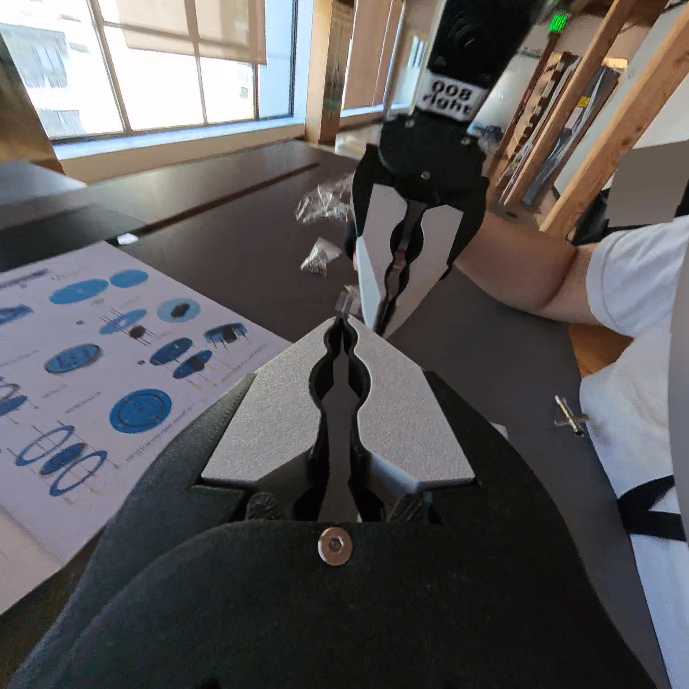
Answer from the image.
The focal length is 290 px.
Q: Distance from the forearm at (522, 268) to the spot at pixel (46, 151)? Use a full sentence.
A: Between the spot at pixel (46, 151) and the forearm at (522, 268), the distance is 329.4 centimeters.
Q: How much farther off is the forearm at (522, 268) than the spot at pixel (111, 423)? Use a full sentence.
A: Depth-wise, the forearm at (522, 268) exceeds the spot at pixel (111, 423) by 15.0 centimeters.
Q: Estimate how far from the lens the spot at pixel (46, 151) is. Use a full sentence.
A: By my estimate, the spot at pixel (46, 151) is 214.2 centimeters from the camera.
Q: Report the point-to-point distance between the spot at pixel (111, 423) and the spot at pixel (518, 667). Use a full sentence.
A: The segment joining the spot at pixel (111, 423) and the spot at pixel (518, 667) has a length of 25.7 centimeters.
